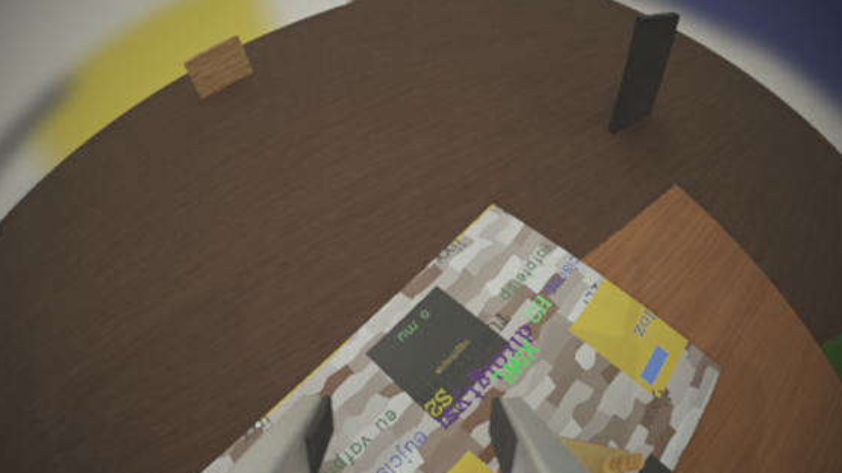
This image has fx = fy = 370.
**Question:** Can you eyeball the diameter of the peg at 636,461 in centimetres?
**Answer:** 1.1cm

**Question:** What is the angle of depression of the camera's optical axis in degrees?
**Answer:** 53°

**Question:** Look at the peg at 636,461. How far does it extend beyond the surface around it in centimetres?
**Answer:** 4.3cm

